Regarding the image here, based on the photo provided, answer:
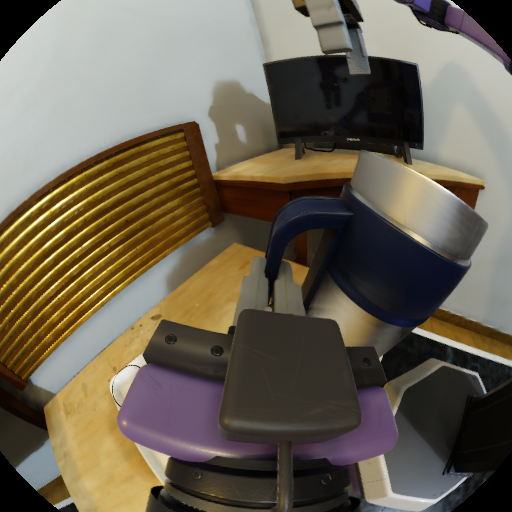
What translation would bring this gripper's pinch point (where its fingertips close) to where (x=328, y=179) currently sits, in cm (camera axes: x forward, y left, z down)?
(21.2, -14.3, -17.6)

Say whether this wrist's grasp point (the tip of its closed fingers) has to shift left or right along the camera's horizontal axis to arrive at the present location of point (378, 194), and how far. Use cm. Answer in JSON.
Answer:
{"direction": "right", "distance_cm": 5.1}

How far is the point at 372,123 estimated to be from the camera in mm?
382

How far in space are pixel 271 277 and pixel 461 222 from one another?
0.393ft

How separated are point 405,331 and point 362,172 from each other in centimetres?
10.7

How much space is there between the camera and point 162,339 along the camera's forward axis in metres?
0.06

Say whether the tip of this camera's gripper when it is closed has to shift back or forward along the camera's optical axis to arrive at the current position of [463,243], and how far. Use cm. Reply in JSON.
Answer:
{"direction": "back", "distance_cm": 10.2}

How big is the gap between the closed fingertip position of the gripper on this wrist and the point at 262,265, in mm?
21

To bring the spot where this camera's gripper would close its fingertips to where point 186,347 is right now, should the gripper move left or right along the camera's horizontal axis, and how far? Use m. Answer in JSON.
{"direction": "left", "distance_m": 0.035}

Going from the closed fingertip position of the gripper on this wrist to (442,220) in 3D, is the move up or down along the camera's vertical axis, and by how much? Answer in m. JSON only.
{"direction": "up", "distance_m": 0.030}

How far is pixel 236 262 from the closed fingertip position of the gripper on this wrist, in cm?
39.2

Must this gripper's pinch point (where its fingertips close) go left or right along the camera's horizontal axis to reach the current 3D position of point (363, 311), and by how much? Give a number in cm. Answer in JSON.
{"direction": "right", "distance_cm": 5.5}

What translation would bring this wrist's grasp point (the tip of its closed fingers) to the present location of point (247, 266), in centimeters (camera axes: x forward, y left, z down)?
(36.3, 3.3, 1.4)

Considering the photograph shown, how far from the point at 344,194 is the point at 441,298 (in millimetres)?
89

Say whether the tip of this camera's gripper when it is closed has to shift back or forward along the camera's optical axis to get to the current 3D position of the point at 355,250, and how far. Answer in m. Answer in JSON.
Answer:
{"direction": "back", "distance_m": 0.060}

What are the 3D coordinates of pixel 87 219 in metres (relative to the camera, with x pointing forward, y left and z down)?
(0.300, 0.361, -0.078)

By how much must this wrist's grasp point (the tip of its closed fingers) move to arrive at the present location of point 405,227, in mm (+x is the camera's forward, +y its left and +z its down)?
(-85, -60, -27)

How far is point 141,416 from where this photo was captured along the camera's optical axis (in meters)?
0.03

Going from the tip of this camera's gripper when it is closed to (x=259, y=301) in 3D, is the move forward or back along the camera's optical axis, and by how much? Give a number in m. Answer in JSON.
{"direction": "back", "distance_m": 0.052}

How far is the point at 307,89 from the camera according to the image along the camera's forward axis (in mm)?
385
